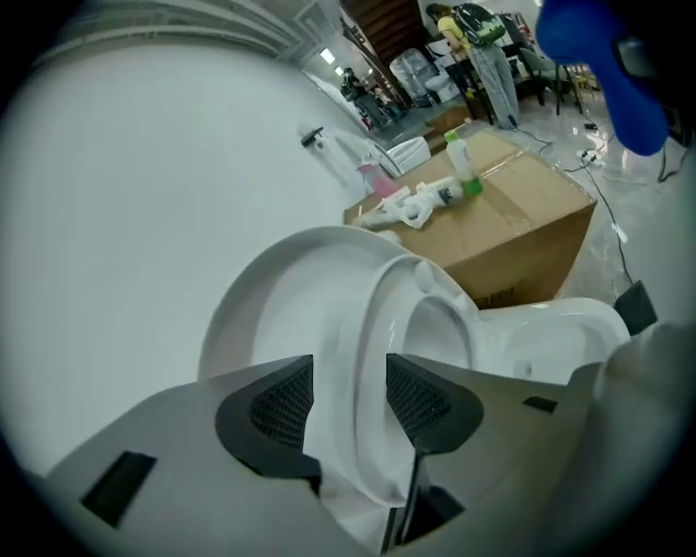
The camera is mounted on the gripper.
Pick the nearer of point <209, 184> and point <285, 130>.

point <209, 184>

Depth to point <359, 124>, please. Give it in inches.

93.4

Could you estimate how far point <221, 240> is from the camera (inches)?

15.7

